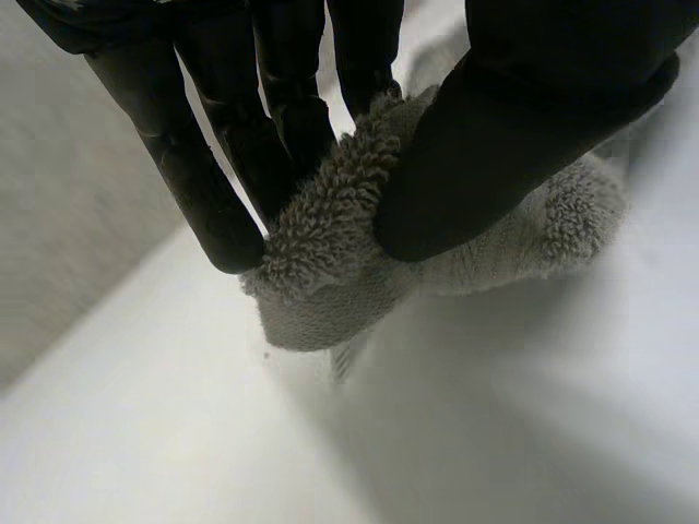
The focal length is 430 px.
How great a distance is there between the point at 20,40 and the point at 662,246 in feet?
2.29

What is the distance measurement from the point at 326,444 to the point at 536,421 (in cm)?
14.4

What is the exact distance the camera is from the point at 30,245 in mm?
548

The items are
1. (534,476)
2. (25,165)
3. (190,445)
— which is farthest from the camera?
(25,165)

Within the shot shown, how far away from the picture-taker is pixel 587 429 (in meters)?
0.26

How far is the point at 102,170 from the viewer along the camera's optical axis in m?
0.57

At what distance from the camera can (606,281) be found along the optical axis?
320mm

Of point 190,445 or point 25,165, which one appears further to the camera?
point 25,165

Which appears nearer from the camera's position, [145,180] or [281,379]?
[281,379]

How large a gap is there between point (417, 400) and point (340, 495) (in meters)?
0.08

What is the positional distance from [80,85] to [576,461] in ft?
2.15

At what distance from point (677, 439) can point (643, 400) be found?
0.085 ft

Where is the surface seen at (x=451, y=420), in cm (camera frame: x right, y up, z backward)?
(6.9, -10.5, -29.0)

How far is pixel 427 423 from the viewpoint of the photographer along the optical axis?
0.29 m

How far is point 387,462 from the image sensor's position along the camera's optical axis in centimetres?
28.5

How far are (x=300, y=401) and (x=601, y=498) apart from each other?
209mm

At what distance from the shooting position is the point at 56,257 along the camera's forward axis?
566 millimetres

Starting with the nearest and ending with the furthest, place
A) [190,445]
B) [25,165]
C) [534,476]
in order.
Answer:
[534,476], [190,445], [25,165]

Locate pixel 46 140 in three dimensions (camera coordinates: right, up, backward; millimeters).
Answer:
(-382, 158, -533)

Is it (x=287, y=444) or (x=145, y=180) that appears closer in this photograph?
(x=287, y=444)

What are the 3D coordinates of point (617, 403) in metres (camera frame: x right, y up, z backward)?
(0.164, -0.085, -0.261)

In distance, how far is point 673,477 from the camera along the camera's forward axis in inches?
8.92

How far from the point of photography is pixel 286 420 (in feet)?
1.09
